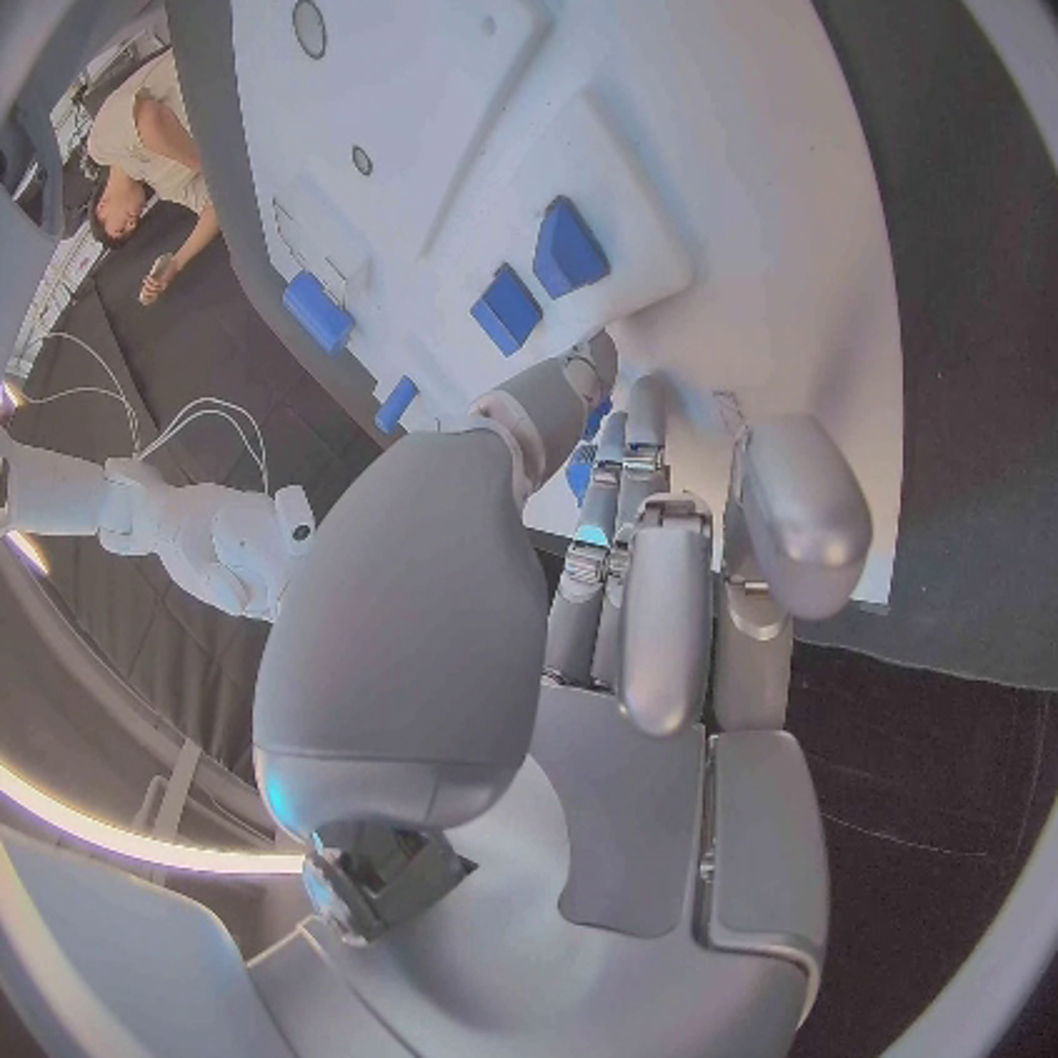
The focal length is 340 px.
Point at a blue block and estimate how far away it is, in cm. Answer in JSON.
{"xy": [569, 258], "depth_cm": 8.7}
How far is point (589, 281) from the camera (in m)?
0.094
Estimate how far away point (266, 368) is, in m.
1.022
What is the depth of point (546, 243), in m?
0.085
